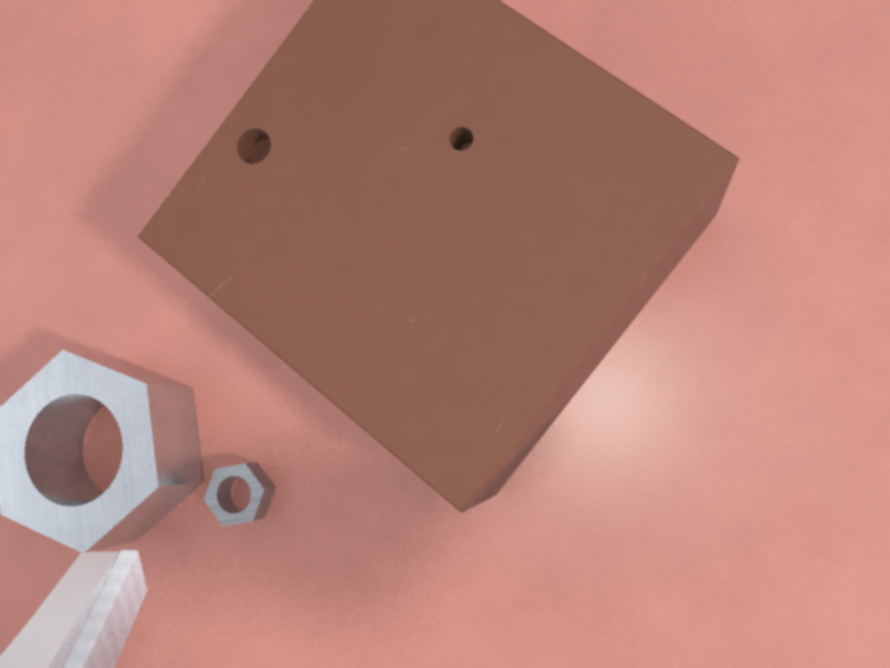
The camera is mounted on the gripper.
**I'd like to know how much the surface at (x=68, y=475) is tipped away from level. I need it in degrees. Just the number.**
90

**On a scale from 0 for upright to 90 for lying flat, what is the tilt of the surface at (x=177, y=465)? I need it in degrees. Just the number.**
0

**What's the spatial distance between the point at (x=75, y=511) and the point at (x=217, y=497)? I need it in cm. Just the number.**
3

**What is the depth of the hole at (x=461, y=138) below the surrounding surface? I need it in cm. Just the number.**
1

